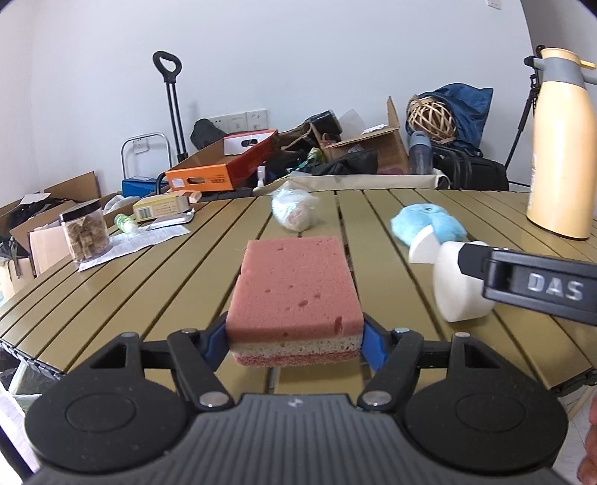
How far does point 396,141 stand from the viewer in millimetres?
718

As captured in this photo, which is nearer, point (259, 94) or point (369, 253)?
point (369, 253)

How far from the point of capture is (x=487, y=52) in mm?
823

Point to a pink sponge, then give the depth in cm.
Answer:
(294, 291), 15.0 cm

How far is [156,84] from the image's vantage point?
1.02 metres

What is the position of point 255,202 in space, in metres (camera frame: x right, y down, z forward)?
(-0.091, -0.103, 0.598)

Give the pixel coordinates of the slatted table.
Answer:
(149,280)

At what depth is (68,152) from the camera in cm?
114.9

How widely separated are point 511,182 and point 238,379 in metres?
1.39

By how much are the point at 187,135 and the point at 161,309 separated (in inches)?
43.28

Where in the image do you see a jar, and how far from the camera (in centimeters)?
(86,231), 37.8 centimeters

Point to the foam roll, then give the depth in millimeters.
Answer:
(458, 291), 167 millimeters

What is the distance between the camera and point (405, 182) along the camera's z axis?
62.9cm

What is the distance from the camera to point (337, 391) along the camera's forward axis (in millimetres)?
151

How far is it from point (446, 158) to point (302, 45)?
2.555 feet

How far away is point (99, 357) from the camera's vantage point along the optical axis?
0.07 metres

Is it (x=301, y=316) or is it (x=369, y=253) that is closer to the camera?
(x=301, y=316)

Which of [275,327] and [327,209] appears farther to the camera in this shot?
[327,209]

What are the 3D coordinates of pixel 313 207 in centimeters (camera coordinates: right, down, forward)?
(2.4, -6.0, 40.0)

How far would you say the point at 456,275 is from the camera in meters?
0.17

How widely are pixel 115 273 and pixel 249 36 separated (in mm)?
1120
